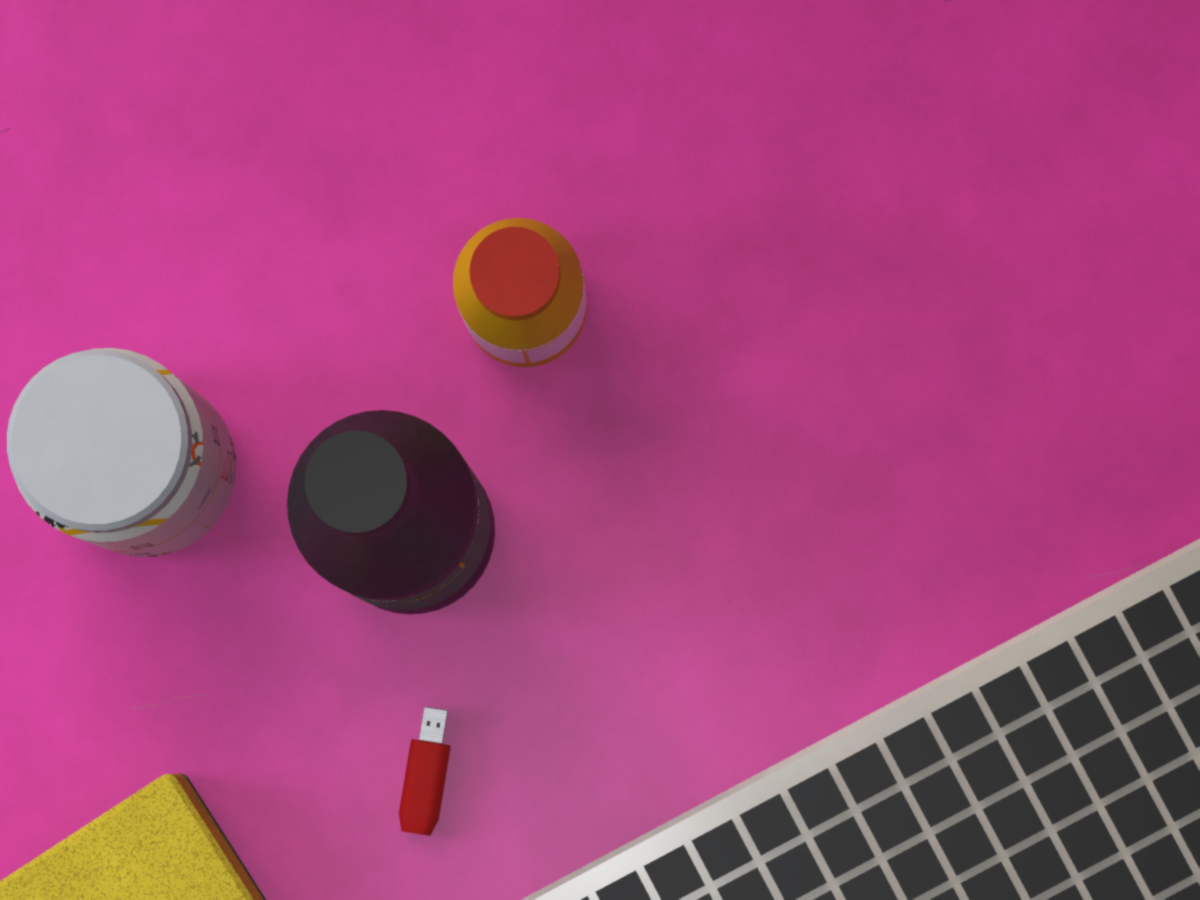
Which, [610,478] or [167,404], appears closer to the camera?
[167,404]

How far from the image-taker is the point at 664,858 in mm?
1262

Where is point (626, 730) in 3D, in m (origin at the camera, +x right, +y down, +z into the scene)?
(0.009, 0.100, 1.283)

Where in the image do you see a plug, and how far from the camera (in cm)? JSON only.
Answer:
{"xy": [425, 775], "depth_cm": 127.1}

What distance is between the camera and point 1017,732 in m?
1.26

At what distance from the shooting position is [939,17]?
1.30m

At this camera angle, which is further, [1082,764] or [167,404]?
[1082,764]

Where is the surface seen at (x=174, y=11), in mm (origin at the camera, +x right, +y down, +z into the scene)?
(-154, -159, 1307)

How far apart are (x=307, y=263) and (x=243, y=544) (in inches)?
4.07

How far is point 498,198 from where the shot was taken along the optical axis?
1.30 m

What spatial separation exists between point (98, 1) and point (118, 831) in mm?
301

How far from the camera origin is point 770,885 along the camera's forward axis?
1.26m

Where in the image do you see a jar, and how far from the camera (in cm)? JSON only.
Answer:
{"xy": [120, 453], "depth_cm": 117.5}

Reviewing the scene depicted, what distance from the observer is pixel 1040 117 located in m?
1.30

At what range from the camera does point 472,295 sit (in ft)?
4.00

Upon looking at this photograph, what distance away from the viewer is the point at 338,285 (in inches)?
51.10

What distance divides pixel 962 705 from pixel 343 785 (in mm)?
221

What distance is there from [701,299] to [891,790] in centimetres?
18.8
